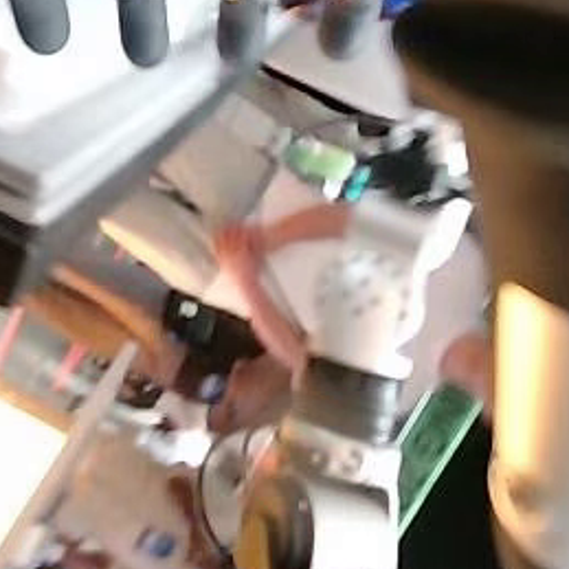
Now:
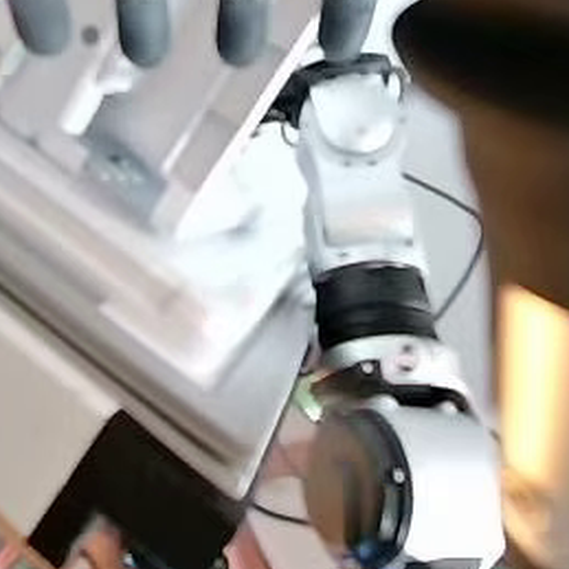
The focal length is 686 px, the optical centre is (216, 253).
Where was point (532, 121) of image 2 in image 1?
on the gripper
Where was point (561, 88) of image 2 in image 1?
on the gripper
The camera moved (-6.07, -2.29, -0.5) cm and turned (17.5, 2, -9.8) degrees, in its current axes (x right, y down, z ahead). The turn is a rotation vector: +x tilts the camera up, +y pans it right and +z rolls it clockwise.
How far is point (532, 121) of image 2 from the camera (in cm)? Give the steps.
In image 1: it moves with the camera, so can't triangulate
Estimated depth ~ 6.3 cm
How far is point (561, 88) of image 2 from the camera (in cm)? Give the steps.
In image 1: it moves with the camera, so can't triangulate
Estimated depth ~ 6.0 cm
